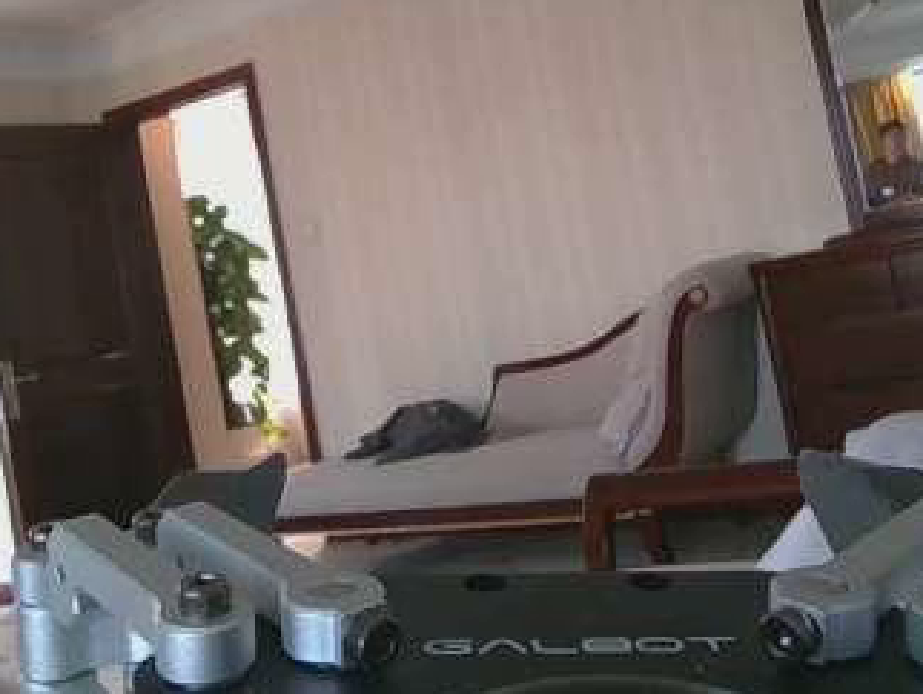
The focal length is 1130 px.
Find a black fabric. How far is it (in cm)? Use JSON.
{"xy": [425, 428], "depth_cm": 408.5}
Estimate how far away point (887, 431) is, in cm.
169.6
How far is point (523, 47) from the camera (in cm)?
423.5
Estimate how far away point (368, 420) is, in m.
4.636
